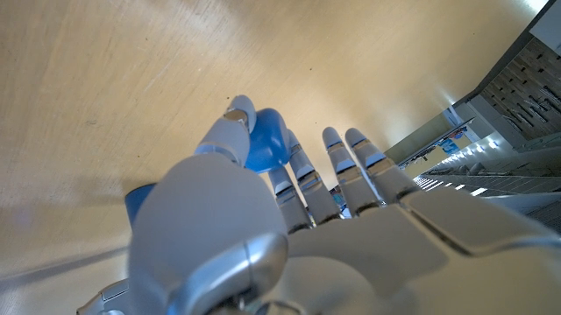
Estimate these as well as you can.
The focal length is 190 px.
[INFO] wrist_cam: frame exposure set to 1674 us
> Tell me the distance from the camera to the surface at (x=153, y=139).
25.1 centimeters
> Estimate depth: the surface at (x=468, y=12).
38.5 centimeters
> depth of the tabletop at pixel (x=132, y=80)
18.2 centimeters
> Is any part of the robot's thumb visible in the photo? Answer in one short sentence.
Yes, the thumb is visible.
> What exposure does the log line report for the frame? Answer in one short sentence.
The log reports an exposure of 1674 us.
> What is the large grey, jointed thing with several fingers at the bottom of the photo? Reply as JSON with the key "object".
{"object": "robot hand"}
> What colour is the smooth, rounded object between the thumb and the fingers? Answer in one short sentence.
It is blue.
